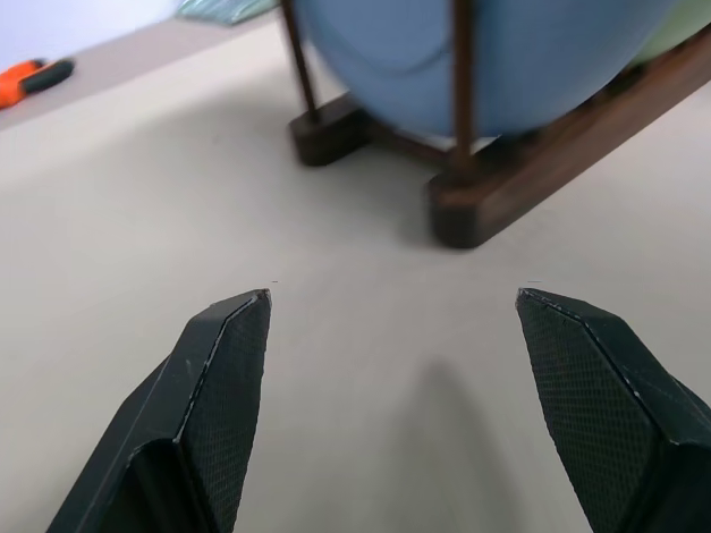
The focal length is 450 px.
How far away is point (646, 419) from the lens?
6.0 cm

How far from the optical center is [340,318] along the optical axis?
0.149m

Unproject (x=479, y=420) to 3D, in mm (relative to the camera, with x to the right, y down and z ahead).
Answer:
(32, 39, 115)

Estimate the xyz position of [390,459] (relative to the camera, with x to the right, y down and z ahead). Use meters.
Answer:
(0.009, 0.047, 0.110)

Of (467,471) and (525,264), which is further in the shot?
(525,264)

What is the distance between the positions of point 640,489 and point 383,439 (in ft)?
0.205

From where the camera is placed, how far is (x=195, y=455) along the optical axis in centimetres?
6.1

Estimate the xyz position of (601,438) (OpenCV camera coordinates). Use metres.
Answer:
(0.039, 0.027, 0.071)

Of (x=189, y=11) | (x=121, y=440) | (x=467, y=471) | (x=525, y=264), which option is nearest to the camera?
(x=121, y=440)

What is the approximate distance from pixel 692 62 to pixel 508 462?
0.219 m

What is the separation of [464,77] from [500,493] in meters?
0.115

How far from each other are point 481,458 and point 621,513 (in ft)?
0.141

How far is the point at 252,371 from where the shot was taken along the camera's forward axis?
89mm

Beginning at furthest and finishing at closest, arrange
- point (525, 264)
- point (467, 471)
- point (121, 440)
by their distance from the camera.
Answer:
point (525, 264), point (467, 471), point (121, 440)

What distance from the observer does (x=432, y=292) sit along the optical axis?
6.09 inches

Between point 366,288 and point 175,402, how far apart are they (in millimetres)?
102

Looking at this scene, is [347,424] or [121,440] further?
[347,424]

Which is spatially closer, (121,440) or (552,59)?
(121,440)

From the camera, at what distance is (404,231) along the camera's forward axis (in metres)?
0.182

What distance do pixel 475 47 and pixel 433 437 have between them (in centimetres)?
11.1

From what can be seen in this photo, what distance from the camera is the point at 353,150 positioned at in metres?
0.237

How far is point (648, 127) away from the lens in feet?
0.690

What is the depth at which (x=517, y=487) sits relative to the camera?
9.9 centimetres
